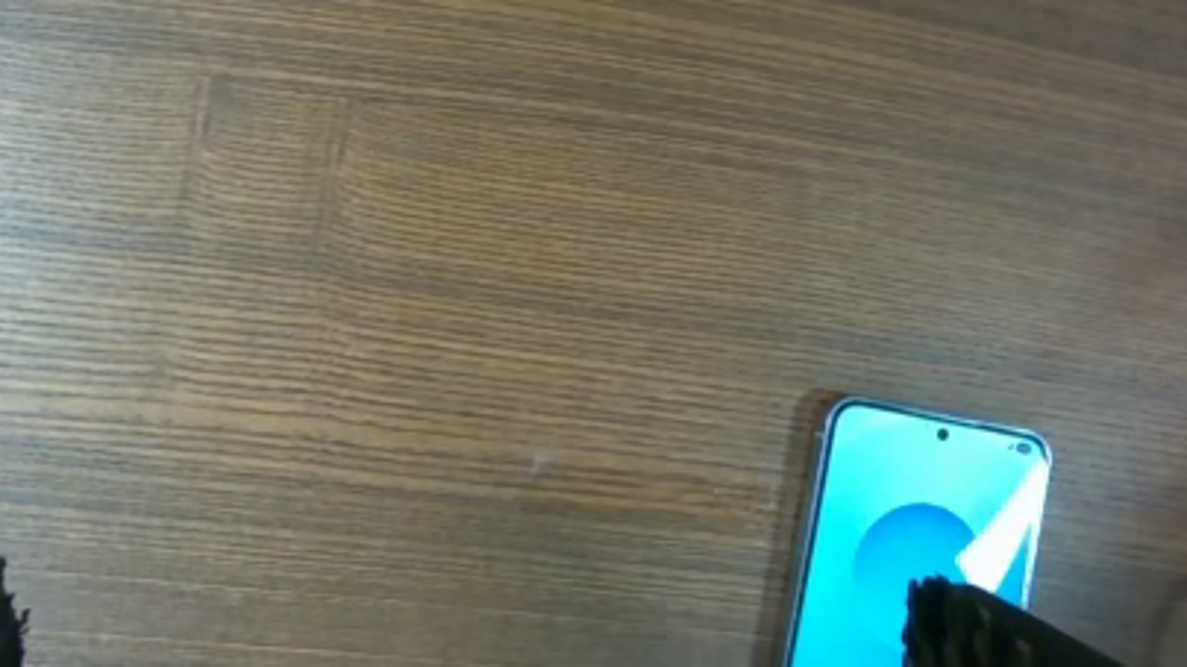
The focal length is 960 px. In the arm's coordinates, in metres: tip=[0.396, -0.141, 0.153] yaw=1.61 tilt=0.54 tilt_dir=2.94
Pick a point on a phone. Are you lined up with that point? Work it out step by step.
Phone: at (932, 480)
Where the gripper would land: (391, 454)
Error right in the image ≈ 0.156 m
Error up in the image ≈ -0.008 m
Image right, in the arm's axes = (cos(yaw), sin(yaw)) = (cos(1.61), sin(1.61)) = (-0.039, 0.999)
Image up, in the arm's axes = (-sin(yaw), cos(yaw)) = (-0.999, -0.039)
Move = error right * image right + error up * image up = 0.156 * (-0.039, 0.999) + (-0.008) * (-0.999, -0.039) = (0.002, 0.156) m
New position = tip + move = (0.396, -0.141) + (0.002, 0.156) = (0.398, 0.015) m
Distance to move = sqrt(0.002^2 + 0.156^2) = 0.156 m
Lined up (within 0.02 m)? 0.156 >= 0.02, so no
